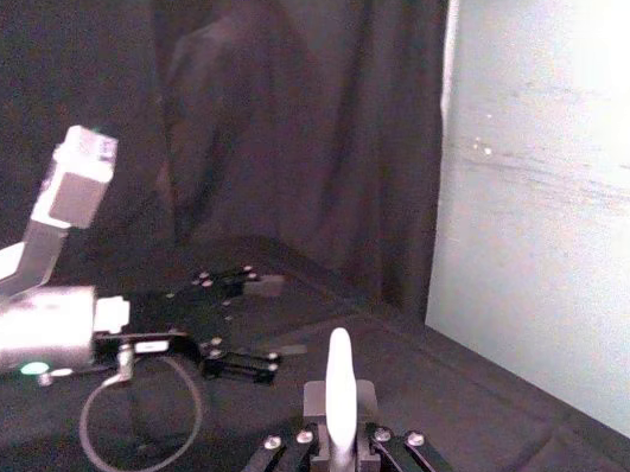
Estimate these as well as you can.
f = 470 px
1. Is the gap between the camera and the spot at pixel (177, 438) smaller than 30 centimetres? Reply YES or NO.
NO
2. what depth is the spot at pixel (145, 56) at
68.2 centimetres
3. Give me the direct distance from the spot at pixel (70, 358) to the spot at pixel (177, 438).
13.3 centimetres
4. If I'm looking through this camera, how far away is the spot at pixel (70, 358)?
32.2 centimetres
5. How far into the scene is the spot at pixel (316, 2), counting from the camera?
75.2 centimetres
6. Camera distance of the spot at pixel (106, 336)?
32.9 centimetres
